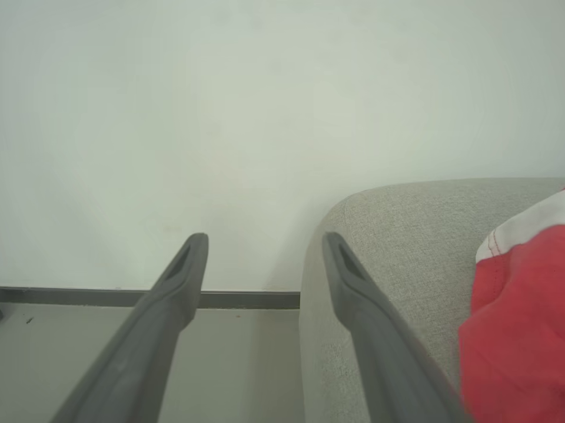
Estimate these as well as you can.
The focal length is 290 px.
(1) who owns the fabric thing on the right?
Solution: can't tell from the photo who it belongs to.
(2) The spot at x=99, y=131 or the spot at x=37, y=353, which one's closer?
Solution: The spot at x=99, y=131
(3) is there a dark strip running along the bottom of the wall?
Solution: yes, a dark strip runs along where the wall meets the floor.
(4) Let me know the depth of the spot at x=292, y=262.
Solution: Approximately 51.6 centimetres
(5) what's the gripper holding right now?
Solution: nothing, there's just empty space between its fingers.
